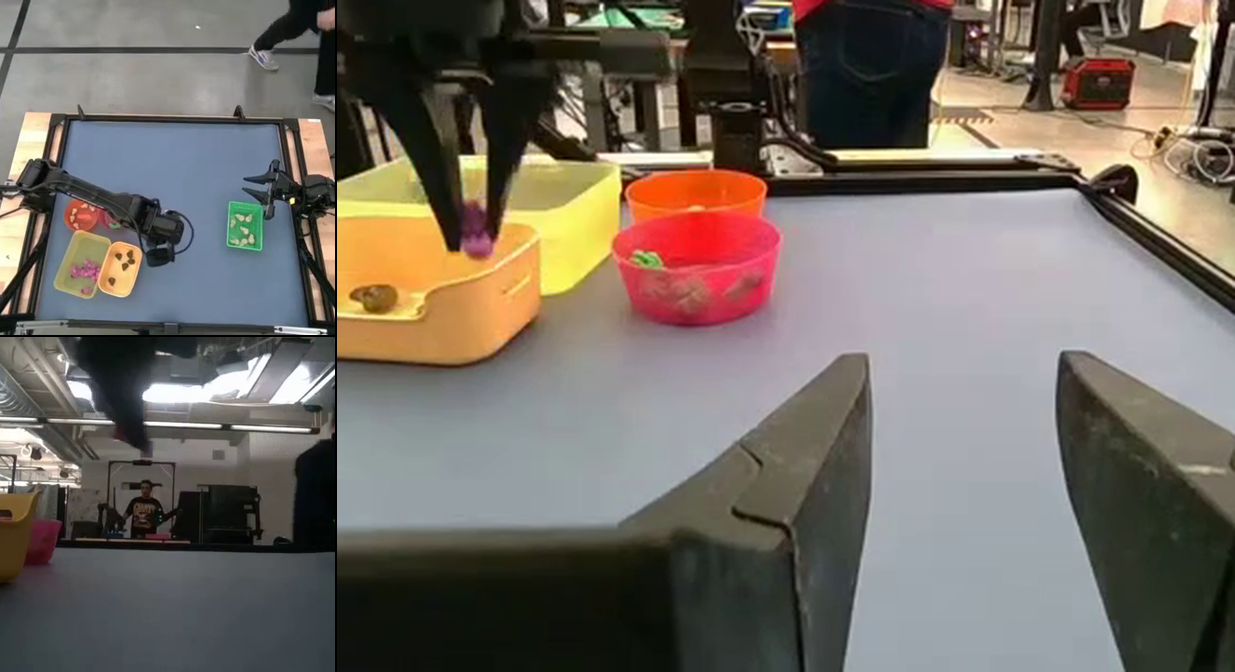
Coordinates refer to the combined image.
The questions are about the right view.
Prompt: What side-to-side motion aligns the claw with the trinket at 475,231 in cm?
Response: Looks like 19.7 centimetres to the left.

